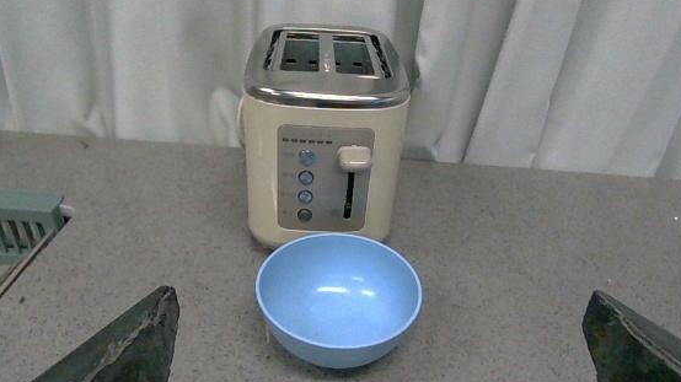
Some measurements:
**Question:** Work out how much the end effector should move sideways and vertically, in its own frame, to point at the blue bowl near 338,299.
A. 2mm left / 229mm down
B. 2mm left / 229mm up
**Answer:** A

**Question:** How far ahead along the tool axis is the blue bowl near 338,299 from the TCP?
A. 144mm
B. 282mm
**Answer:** B

